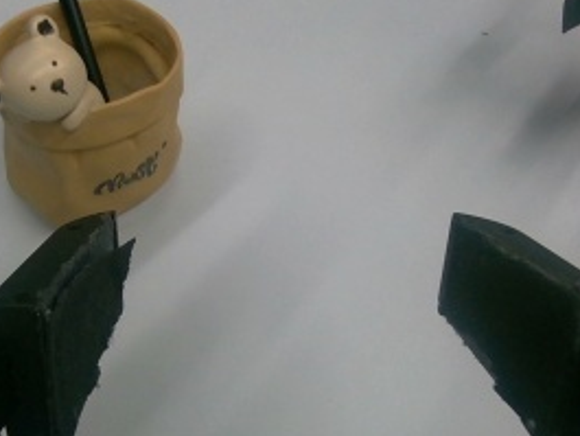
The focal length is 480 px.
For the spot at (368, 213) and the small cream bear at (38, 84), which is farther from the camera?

the spot at (368, 213)

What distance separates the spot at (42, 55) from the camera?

5.6 in

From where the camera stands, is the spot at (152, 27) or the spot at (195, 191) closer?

the spot at (152, 27)

